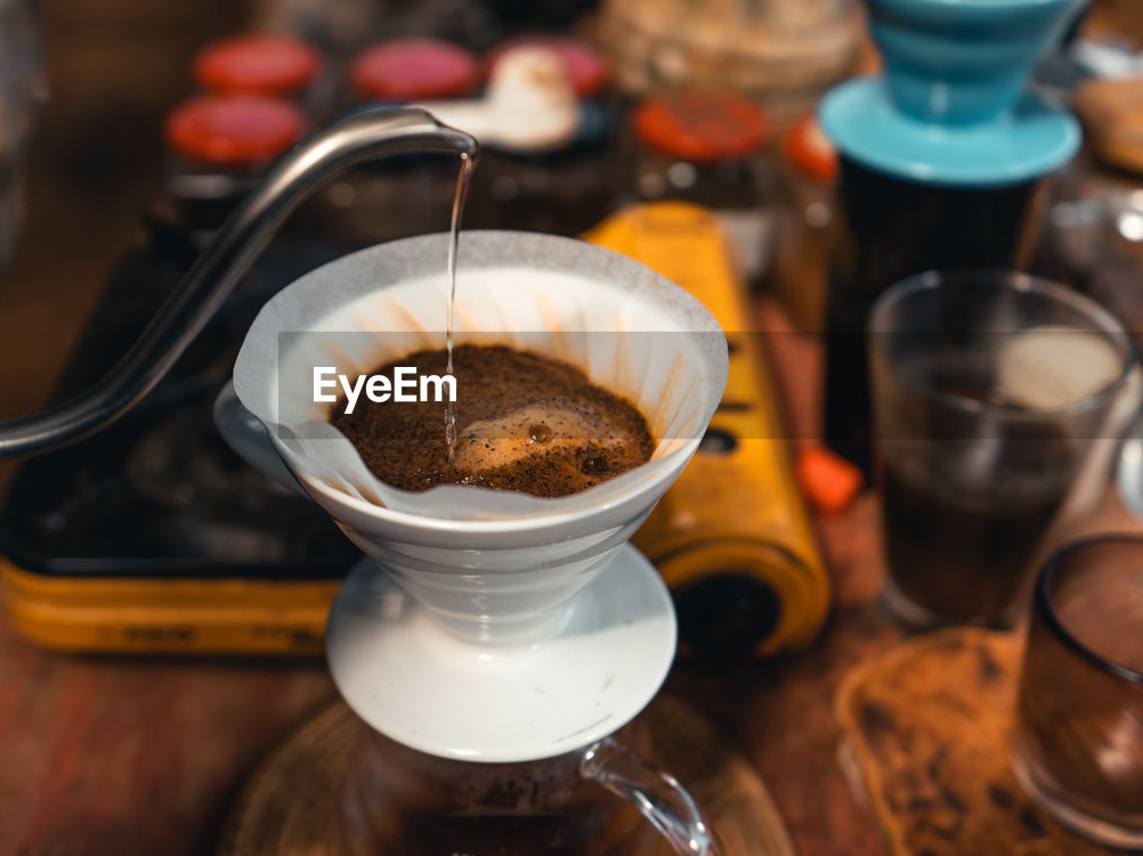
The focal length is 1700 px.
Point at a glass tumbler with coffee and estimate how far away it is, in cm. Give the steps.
Position in the image: (981, 432)
Edge pixels: (934, 625), (1019, 274)
Size in the image = sqrt((1019 - 934)**2 + (625 - 274)**2) = 361 px
Physical size ~ 11.6 cm
Depth = focal length * physical size / size in the image = 1700 * 11.6 / 361 = 54.6 cm
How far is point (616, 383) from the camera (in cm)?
42.6
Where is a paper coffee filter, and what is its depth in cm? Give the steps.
Position in the image: (487, 309)
Edge pixels: (237, 361), (724, 344)
Size in the image = sqrt((724 - 237)**2 + (361 - 344)**2) = 487 px
Physical size ~ 12.1 cm
Depth = focal length * physical size / size in the image = 1700 * 12.1 / 487 = 42.2 cm
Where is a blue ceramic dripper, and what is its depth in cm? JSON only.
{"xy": [956, 81], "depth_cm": 54.2}
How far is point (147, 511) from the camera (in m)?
0.539
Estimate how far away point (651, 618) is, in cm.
44.6
